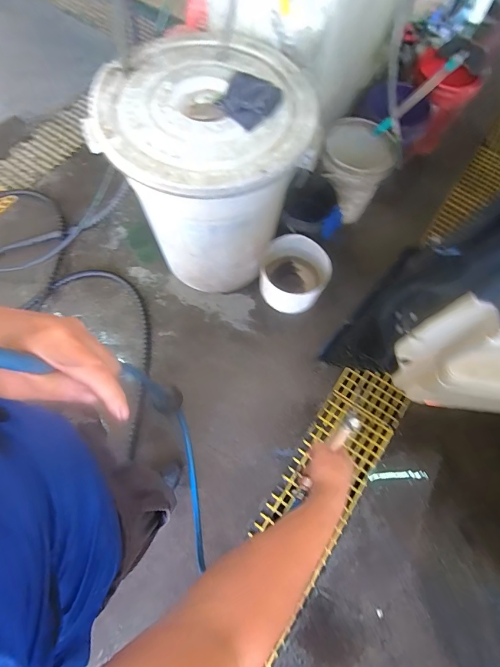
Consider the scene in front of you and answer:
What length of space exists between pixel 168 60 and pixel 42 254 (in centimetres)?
103.1

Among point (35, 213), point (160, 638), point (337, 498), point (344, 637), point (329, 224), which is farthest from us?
point (35, 213)

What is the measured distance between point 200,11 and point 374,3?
97.6 centimetres

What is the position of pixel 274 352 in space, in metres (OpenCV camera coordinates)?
(0.106, 0.083, 1.547)

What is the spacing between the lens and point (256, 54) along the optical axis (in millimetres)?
1114

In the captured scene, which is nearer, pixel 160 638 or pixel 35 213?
pixel 160 638

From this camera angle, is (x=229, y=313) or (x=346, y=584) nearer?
(x=346, y=584)

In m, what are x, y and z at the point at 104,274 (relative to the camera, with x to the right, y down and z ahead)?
(-0.679, -0.274, 1.664)

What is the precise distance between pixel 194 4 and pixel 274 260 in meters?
1.370

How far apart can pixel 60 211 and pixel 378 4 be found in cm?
159.6

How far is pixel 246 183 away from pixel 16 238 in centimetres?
144.3

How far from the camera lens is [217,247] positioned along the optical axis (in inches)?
49.07

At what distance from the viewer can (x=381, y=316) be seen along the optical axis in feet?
2.541

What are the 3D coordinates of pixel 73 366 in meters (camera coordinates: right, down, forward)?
(-0.128, 0.024, 0.258)

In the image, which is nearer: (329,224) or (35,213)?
(329,224)

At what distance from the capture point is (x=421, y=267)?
61.7cm

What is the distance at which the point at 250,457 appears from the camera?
56.26 inches

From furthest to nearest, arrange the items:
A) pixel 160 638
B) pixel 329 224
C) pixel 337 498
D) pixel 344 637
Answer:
1. pixel 329 224
2. pixel 344 637
3. pixel 337 498
4. pixel 160 638

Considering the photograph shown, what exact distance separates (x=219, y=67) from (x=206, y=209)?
0.472 metres

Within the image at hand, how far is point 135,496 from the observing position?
573mm

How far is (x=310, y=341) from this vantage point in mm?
1518

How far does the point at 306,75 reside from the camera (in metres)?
1.036

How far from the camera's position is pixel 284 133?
3.177ft
